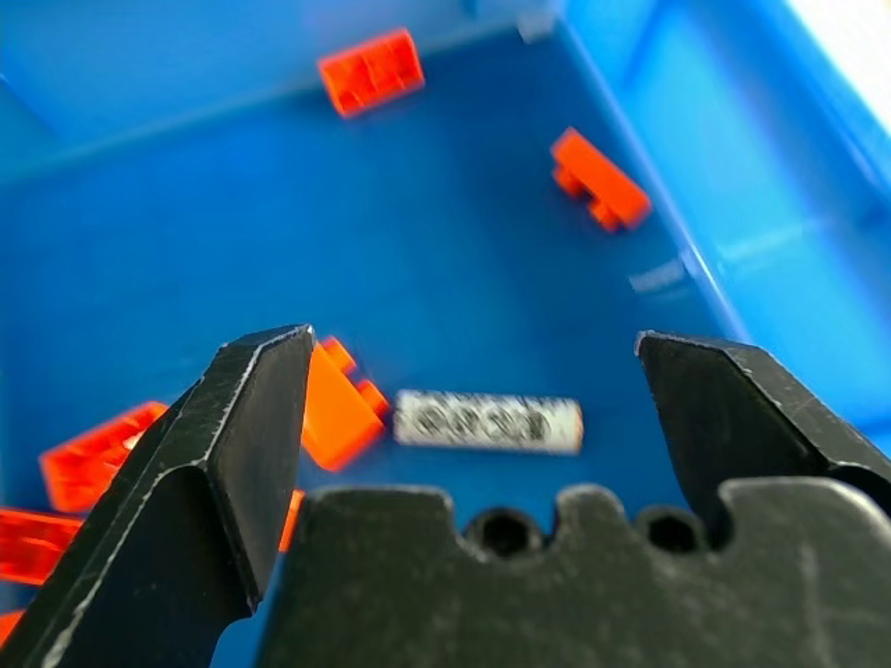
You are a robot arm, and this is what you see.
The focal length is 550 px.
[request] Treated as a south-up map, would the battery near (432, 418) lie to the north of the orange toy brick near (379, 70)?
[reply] yes
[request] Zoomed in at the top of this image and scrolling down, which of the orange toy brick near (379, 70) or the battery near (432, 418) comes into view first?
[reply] the orange toy brick
